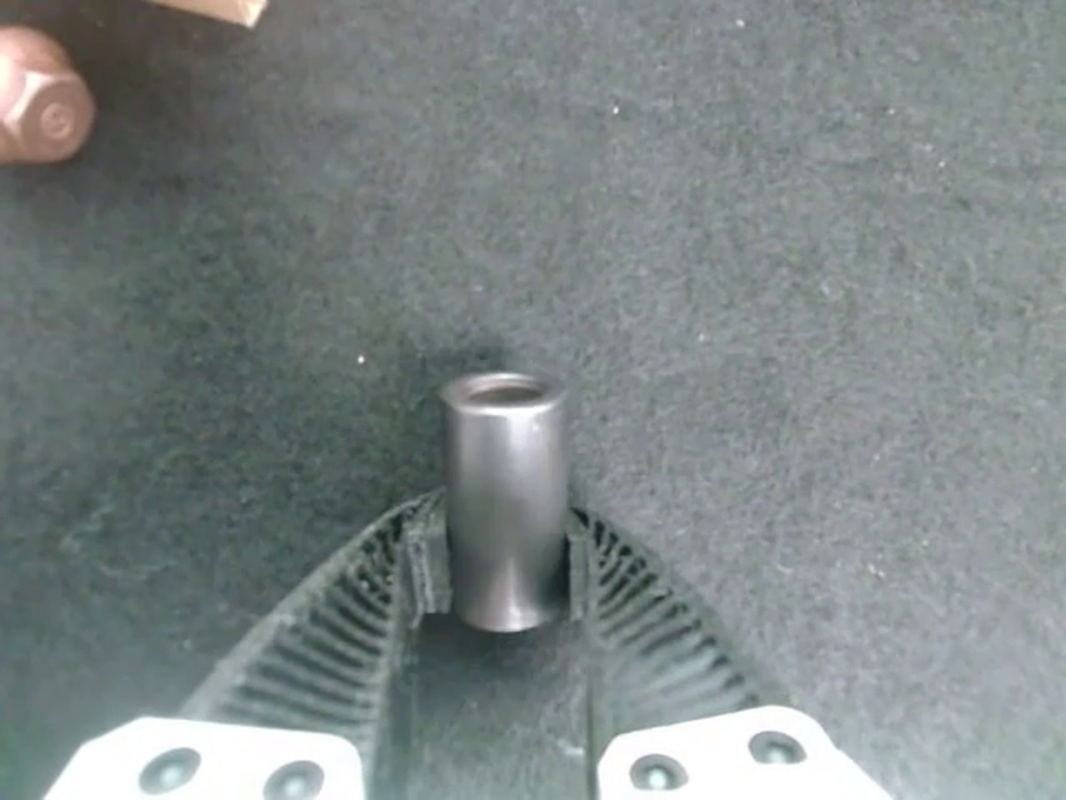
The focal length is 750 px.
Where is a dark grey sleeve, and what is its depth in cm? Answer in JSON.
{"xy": [502, 492], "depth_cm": 10.9}
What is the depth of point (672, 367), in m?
0.131
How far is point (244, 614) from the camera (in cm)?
12.4
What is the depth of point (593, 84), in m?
0.136
